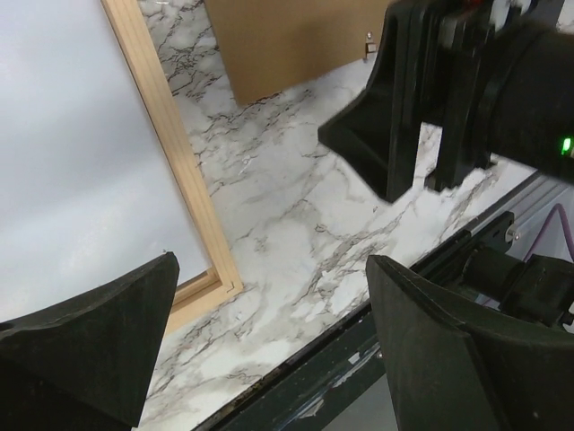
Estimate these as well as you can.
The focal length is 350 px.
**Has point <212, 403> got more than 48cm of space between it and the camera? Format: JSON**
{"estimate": false}

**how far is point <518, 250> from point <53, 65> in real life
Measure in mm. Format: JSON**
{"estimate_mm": 652}

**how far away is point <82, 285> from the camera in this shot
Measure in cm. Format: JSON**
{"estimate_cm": 23.0}

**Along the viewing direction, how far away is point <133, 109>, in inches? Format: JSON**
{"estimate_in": 8.3}

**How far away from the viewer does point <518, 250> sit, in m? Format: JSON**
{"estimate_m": 0.575}

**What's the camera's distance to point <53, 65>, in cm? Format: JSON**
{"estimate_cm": 18.5}

